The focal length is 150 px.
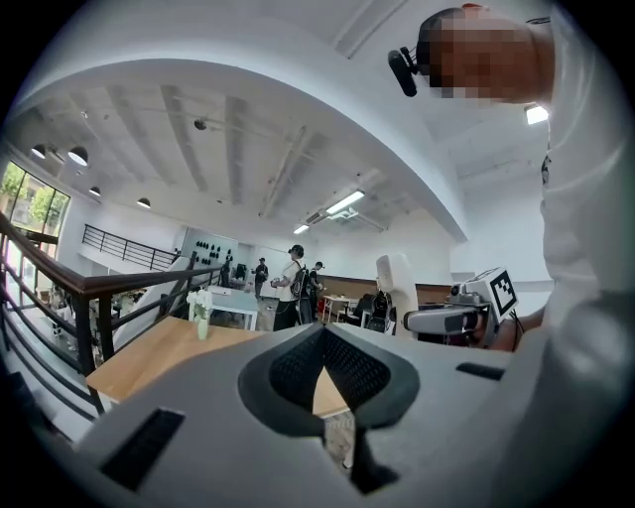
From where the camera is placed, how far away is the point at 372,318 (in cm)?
225.8

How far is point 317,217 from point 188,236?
5869 mm

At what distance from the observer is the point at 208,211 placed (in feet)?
17.285

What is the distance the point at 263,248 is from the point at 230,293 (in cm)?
411.9

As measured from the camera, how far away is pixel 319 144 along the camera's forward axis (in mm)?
2352

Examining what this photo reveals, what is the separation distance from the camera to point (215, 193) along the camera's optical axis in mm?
5178

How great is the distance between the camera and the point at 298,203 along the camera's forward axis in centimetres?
466.3

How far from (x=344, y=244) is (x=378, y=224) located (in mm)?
1681

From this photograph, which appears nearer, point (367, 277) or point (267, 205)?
point (367, 277)

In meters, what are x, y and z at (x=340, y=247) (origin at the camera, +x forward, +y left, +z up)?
(5.286, -0.760, 0.147)

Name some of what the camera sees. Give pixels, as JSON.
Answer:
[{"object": "handset", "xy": [397, 287]}]

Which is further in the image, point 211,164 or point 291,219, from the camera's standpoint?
point 291,219

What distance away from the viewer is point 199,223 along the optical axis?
5101 mm

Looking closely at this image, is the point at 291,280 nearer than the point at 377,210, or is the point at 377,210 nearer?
the point at 291,280

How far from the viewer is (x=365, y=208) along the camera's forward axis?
3667mm

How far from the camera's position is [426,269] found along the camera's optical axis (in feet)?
8.750

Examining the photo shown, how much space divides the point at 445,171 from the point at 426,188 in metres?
1.261

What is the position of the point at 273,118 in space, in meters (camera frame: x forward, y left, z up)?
(1.980, 0.783, 2.264)
